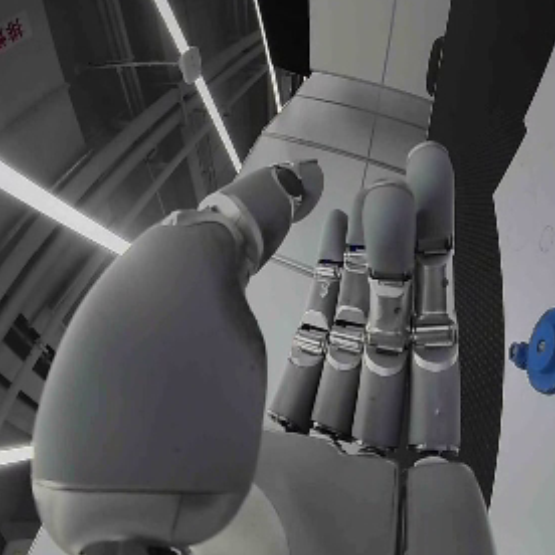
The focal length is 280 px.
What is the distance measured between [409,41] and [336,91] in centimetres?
97.0

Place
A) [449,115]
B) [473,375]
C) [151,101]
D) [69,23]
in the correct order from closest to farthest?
[473,375] < [449,115] < [69,23] < [151,101]

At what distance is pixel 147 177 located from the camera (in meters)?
2.435

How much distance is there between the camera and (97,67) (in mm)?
1778

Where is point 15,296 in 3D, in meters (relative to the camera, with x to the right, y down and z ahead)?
(-2.025, 0.132, 1.485)

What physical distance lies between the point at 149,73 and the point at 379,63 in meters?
2.178

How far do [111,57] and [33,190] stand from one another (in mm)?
1730

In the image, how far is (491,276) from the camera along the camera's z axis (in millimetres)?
324

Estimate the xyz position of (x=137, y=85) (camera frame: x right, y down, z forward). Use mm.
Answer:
(-1307, -1471, 2114)

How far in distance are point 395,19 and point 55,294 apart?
128.41 inches

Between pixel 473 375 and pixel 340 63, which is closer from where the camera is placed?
pixel 473 375

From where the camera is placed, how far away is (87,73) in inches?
72.58

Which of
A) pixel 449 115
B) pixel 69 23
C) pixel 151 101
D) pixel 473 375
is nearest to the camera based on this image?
pixel 473 375

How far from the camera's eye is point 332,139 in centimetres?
197.2

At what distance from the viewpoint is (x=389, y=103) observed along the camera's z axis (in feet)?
7.130

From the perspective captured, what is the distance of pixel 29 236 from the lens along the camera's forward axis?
1.492 meters

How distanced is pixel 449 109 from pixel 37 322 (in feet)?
9.748

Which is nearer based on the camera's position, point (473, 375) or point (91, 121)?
point (473, 375)

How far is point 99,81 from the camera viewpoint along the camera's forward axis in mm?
1971

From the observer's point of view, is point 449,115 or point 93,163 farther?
point 93,163

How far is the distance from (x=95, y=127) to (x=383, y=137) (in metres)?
2.570

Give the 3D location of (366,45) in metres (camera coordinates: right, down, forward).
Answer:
(0.699, -1.391, 1.714)

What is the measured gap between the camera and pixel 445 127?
73.1cm
